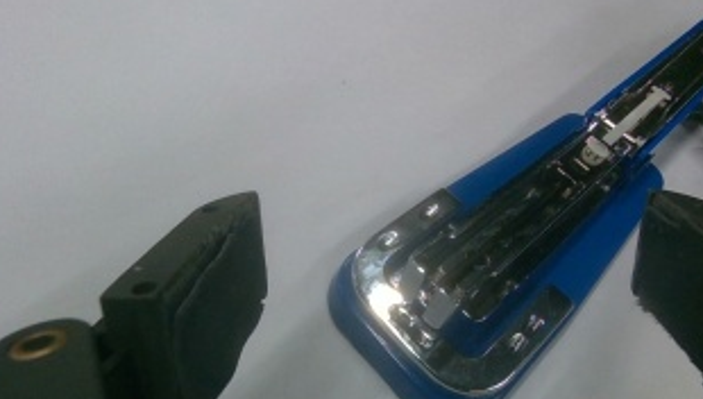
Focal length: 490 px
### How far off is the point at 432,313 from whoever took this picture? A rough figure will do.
114 millimeters

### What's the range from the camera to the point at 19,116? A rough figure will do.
174 millimeters

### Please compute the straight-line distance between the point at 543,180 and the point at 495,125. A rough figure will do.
63 millimeters

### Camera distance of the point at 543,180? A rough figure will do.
144 millimeters

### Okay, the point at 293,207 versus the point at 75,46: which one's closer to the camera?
the point at 293,207

